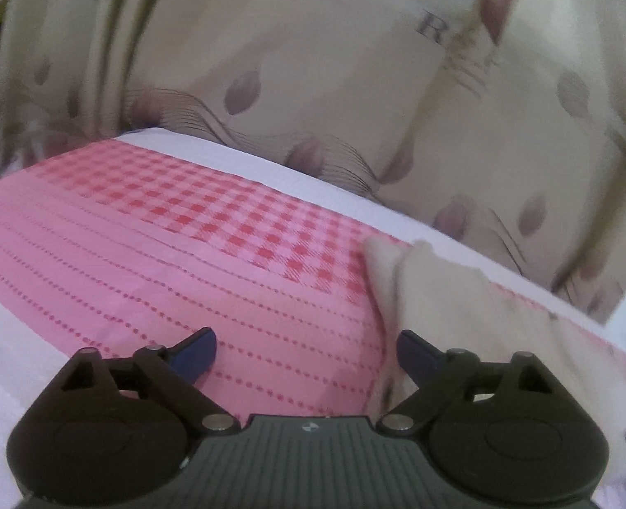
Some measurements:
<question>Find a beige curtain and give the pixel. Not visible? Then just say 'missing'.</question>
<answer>(313, 88)</answer>
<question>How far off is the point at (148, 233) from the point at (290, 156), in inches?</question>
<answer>12</answer>
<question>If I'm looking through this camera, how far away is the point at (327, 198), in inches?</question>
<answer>16</answer>
